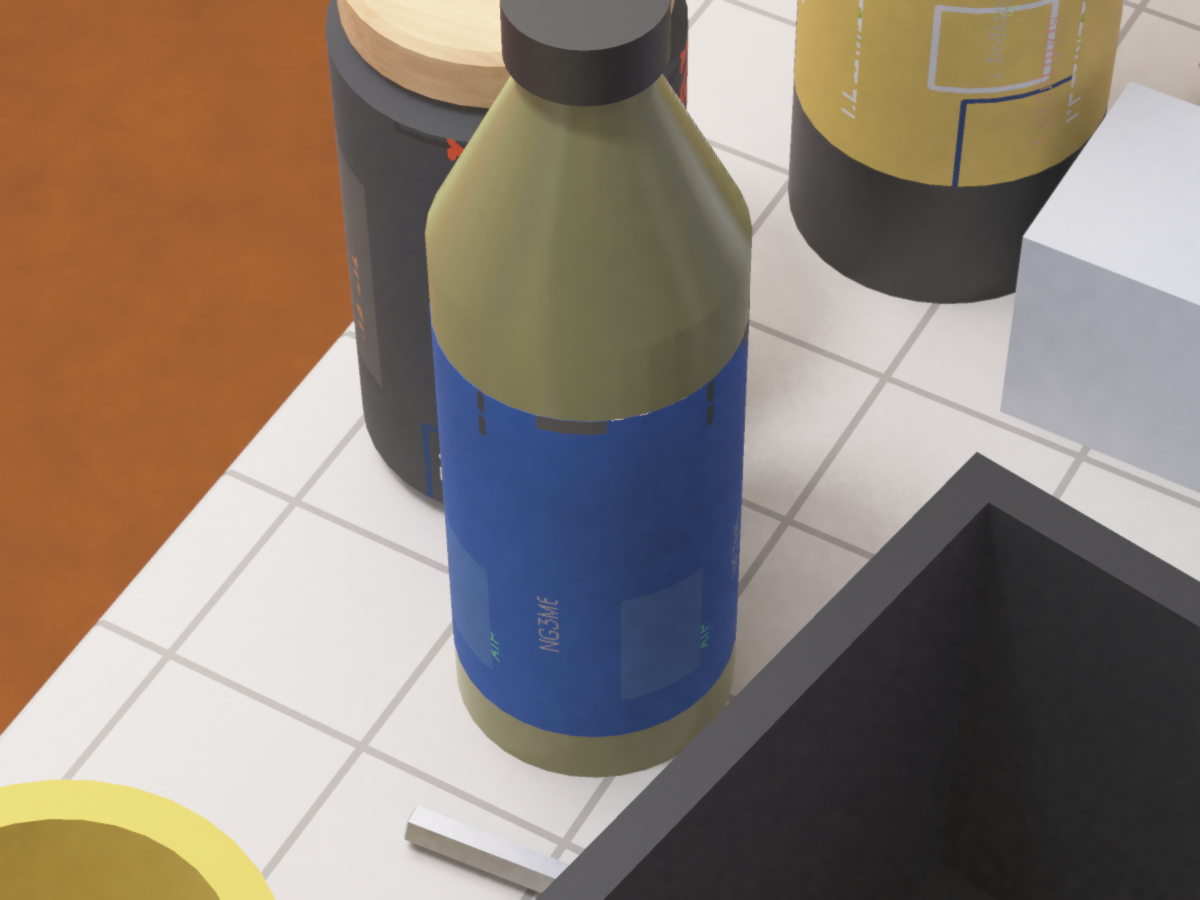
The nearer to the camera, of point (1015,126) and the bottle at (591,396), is the bottle at (591,396).
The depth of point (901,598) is 21.8 in.
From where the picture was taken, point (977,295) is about 30.0 in away.
